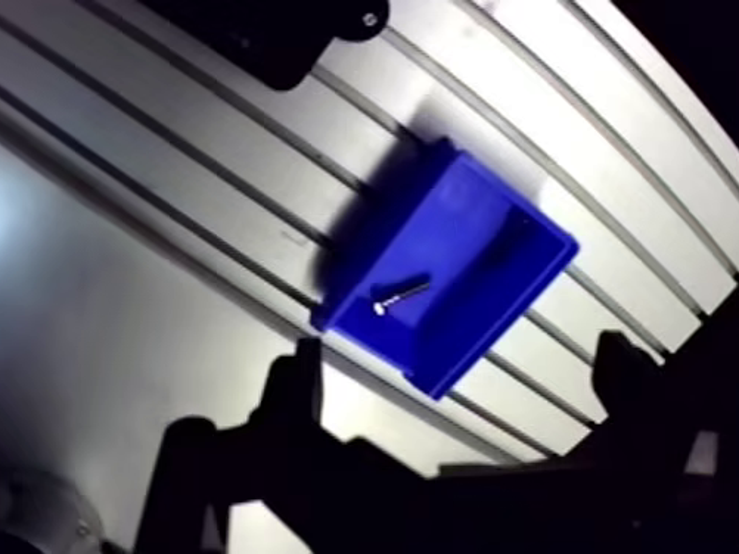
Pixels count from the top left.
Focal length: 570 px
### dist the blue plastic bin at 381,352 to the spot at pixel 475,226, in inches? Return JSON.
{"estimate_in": 4.6}

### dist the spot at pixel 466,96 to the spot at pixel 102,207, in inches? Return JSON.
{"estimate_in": 11.3}

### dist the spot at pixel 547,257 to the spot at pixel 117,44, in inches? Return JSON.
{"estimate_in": 13.3}

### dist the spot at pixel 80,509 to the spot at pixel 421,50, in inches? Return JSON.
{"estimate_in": 22.2}

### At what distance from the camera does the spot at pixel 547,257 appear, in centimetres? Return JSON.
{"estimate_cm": 36.3}

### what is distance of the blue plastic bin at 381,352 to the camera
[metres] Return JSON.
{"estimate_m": 0.419}

